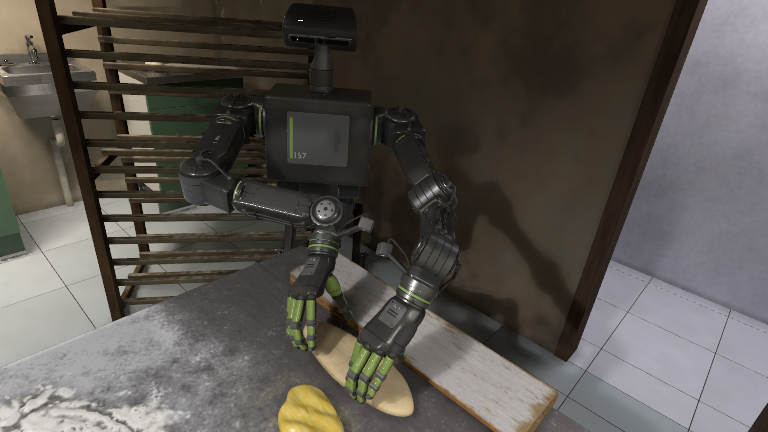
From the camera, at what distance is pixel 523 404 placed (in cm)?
75.7

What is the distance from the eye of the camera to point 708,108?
7.454 ft

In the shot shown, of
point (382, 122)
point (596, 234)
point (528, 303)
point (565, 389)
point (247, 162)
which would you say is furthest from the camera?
point (247, 162)

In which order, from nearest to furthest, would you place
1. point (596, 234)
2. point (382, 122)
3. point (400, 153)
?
point (400, 153), point (382, 122), point (596, 234)

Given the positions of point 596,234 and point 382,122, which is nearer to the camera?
point 382,122

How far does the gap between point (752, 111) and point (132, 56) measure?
2723mm

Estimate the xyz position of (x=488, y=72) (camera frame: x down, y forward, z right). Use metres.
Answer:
(-0.595, 1.849, 0.433)

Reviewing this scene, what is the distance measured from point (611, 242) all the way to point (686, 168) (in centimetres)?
109.3

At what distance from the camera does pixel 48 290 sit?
82.97 inches

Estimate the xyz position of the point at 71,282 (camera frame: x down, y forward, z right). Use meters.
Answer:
(0.324, 2.174, -1.523)

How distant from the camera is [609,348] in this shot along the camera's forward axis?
2087 millimetres

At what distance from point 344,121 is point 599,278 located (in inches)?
50.11

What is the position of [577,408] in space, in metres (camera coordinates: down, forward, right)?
(0.759, 1.759, 0.763)

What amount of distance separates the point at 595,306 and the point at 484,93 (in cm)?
131.3

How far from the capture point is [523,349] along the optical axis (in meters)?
2.031

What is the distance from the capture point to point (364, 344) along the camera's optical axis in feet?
2.297

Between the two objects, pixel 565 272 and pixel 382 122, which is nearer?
pixel 382 122

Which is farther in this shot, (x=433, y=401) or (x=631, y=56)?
(x=631, y=56)

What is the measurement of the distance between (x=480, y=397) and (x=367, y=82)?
73.85 inches

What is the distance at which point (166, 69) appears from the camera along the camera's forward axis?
1.929 metres

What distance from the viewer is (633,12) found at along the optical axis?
1447 mm

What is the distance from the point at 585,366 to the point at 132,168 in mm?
2055

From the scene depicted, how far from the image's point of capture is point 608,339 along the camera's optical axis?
2.145 metres
